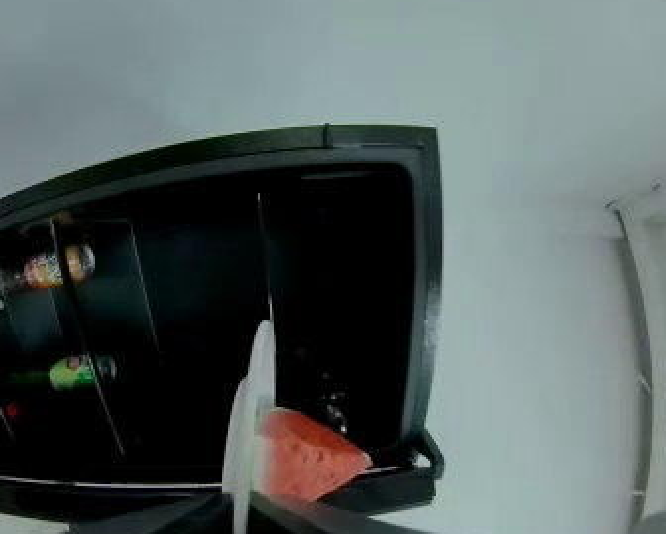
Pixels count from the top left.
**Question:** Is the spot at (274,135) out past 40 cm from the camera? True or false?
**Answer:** False

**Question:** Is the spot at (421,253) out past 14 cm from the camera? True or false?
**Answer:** True

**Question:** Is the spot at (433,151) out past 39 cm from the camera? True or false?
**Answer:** False

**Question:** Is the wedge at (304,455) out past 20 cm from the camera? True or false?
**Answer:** False

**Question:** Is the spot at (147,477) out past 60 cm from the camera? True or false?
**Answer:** False

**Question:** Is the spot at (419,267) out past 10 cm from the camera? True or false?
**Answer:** True

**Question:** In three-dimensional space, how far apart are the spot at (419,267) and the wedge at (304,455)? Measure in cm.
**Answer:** Roughly 22.5 cm

